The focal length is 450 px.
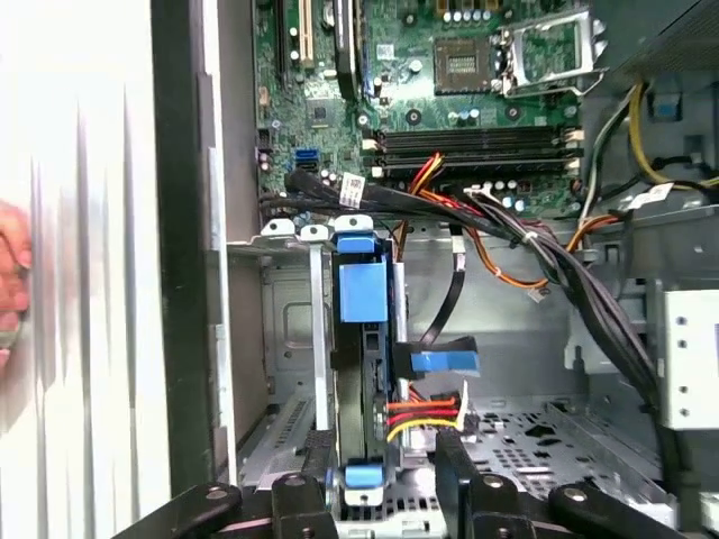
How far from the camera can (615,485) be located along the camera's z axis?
0.749ft

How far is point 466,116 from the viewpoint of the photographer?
330 millimetres

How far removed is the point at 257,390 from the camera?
0.319 meters

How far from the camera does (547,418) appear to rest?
1.079ft

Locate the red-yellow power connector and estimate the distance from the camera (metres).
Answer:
(426,410), 0.209 metres

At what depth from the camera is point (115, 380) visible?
14.36 inches

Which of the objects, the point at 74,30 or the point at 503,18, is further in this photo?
the point at 74,30

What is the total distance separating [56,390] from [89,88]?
252 mm

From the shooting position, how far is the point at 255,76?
1.122ft

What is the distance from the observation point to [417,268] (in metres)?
0.355

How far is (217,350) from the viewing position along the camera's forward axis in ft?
0.630

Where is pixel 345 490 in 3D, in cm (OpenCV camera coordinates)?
(-0.5, 9.8, 20.1)

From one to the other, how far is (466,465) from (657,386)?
15.6 cm

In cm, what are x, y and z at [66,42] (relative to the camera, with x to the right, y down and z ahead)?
(-24.0, -19.2, 36.4)

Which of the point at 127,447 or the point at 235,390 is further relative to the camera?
the point at 127,447

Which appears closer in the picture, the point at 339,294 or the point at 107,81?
the point at 339,294

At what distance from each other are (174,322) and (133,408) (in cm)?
22.8

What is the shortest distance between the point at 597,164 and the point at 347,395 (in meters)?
0.263
